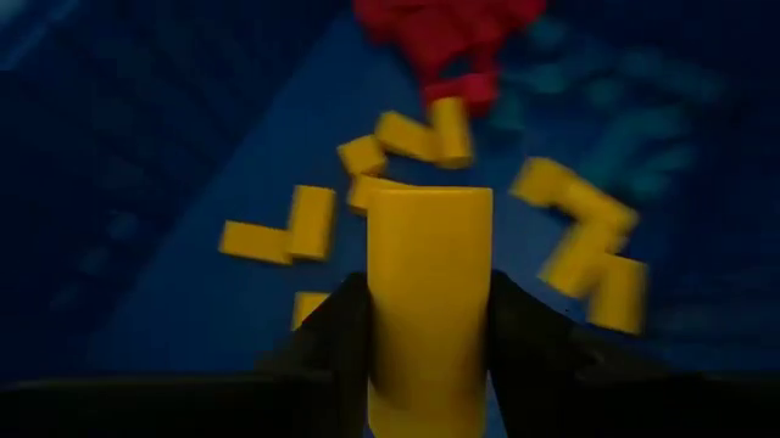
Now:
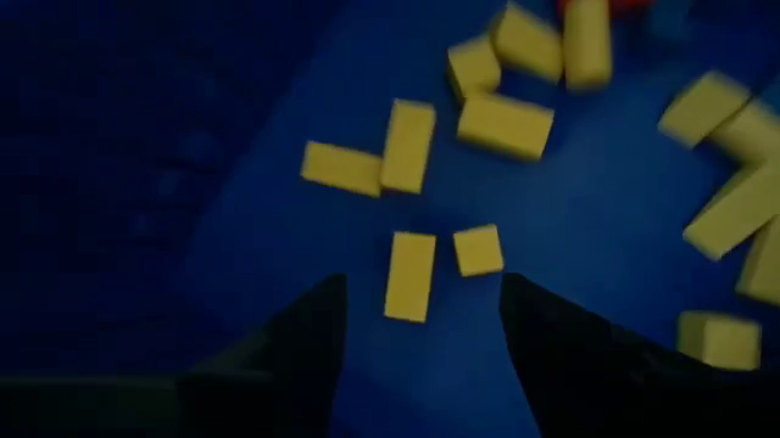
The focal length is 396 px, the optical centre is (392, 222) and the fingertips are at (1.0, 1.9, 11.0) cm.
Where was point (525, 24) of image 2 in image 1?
[403, 124]
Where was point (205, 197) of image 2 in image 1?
[126, 271]
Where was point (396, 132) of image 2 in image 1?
[298, 209]
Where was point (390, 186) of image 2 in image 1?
[297, 254]
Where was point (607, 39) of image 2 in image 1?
[464, 131]
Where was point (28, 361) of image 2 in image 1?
out of view
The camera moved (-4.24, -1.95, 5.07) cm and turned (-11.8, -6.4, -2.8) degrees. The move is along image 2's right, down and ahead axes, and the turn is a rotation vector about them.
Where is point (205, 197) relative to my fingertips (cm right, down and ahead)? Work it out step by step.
Match in image 1: (126, 271)
Lens distortion: small, but there's too little parallax to triangulate reliably
Depth by eye ≈ 30.3 cm
Right of the camera ≈ -14.5 cm
Down from the camera ≈ -1.9 cm
From the fingertips = (right, down, depth) − fingertips = (-14.5, -1.9, 30.3) − (1.0, 1.9, 11.0) = (-15.5, -3.8, 19.3) cm
Between the fingers? no
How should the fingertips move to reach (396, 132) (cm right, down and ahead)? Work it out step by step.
Match in image 1: (298, 209)
Lens distortion: small
Corrected for the turn = (298, 209) rotated by (11.8, 6.4, 2.8) degrees = (345, 123)
Shift in x = 345 − 396 = -51 px
Pixels from centre = 345 − 392 = -47 px
Depth = (focal length × move right − pixels from centre × move ahead) / shift = (396 × (-4.24) − (-47) × 5.07) / (-51) = (-1679.04 − (-238.29)) / (-51) = -1440.75 / (-51) = 28.2 cm
Right of the camera = (x − centre x) × depth / focal length = (396 − 392) × 28.2 / 396 = 0.3 cm
Down from the camera = (y − centre y) × depth / focal length = (132 − 222) × 28.2 / 396 = -6.4 cm
From the fingertips = (right, down, depth) − fingertips = (0.3, -6.4, 28.2) − (1.0, 1.9, 11.0) = (-0.7, -8.3, 17.2) cm
Between the fingers? no
